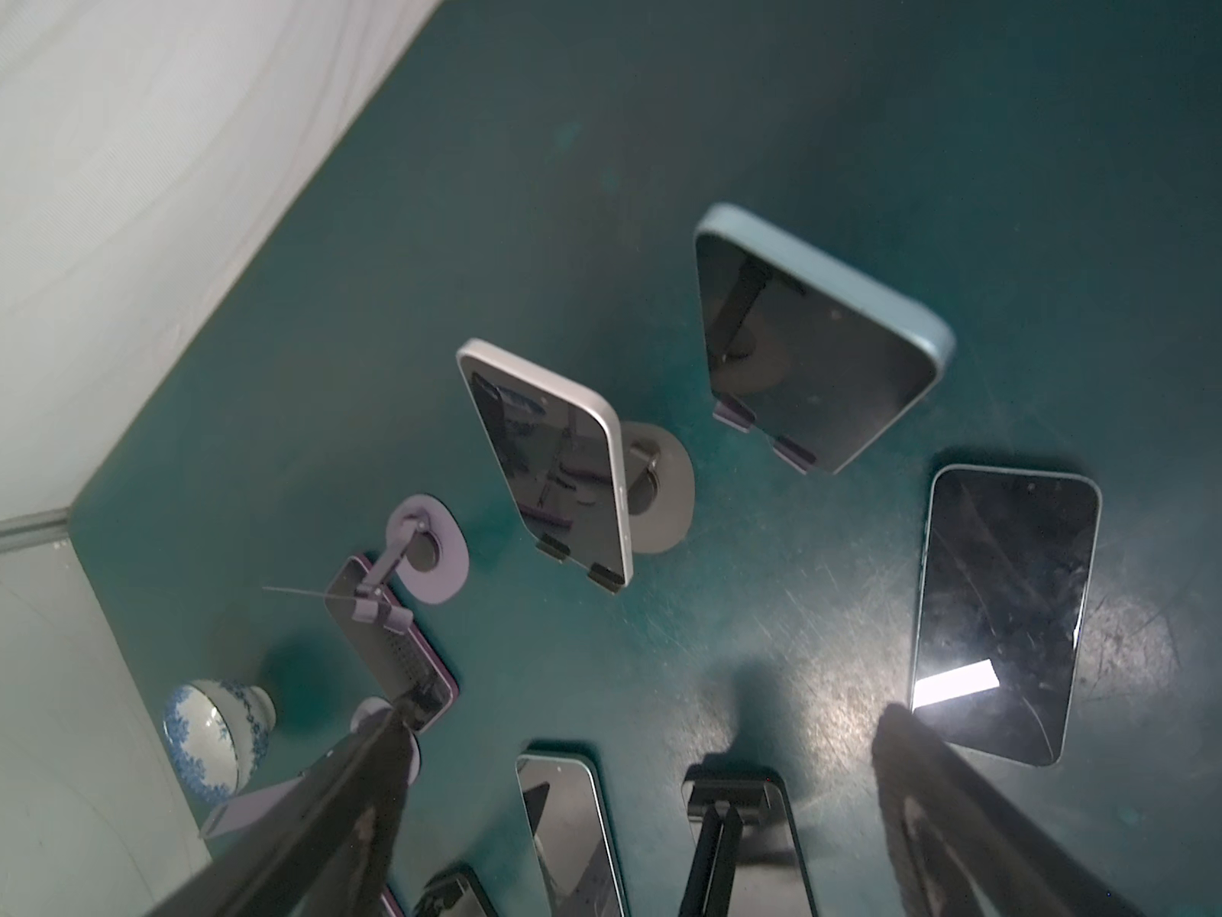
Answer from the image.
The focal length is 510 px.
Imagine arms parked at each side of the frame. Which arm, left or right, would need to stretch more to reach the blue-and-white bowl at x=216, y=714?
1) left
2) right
2) right
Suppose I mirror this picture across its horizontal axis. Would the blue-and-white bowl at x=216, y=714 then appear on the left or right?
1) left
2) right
1) left
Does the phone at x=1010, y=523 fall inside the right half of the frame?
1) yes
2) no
1) yes
